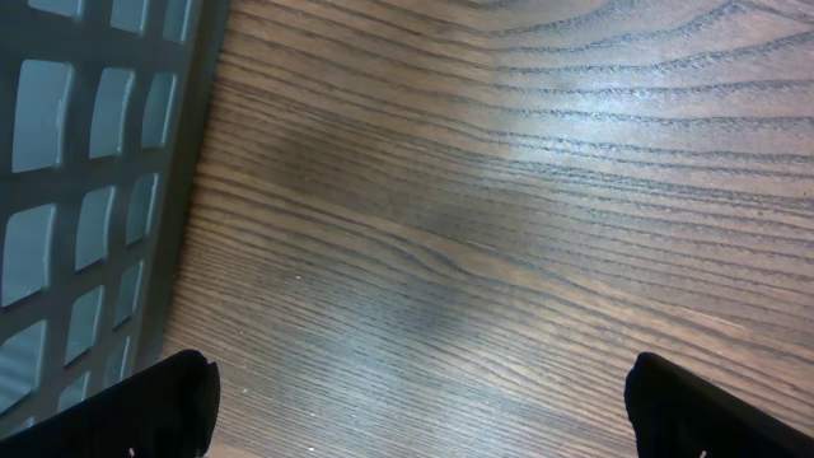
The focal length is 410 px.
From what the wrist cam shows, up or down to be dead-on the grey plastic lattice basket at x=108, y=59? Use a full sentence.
As shown by the wrist cam, the gripper reaches the grey plastic lattice basket at x=108, y=59 in aim by moving up.

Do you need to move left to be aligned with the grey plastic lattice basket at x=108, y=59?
yes

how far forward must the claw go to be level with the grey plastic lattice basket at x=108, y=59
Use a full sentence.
The along-axis distance from the fingertips to the grey plastic lattice basket at x=108, y=59 works out to 4.4 cm.

